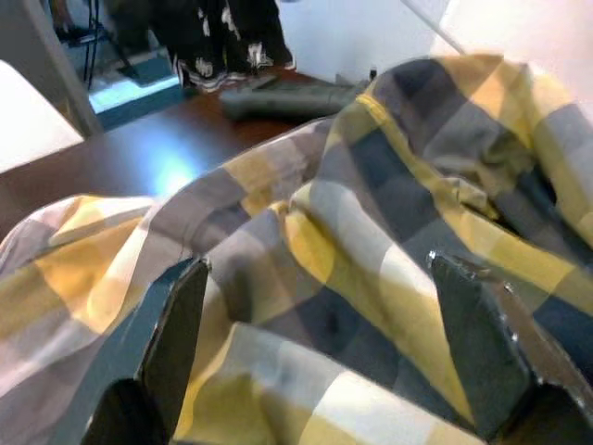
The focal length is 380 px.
Operator: How far away does the surface at (21, 286) sit from the point where this was shot? A rough figure will do. Use a full sentence.
Robot: The surface at (21, 286) is at a depth of 9 inches.
Operator: Depth comparison between the surface at (65, 234) and the surface at (359, 379): which is farther? Use a full sentence.
Robot: Depth comparison of the surface at (65, 234) and the surface at (359, 379): the farther is the surface at (65, 234).
Operator: What's the depth of the surface at (515, 216) in this frame? A rough figure will do. Use a full sentence.
Robot: The surface at (515, 216) sits 10 inches from the camera.
Operator: How far back from the lens is the surface at (531, 372)? A rough figure will do. Use a full sentence.
Robot: The image puts the surface at (531, 372) at a depth of 3 inches.
Operator: Can you tell how far the surface at (22, 370) is from the camera? A rough figure will do. Use a full sentence.
Robot: Relative to the camera, the surface at (22, 370) sits at a depth of 7 inches.
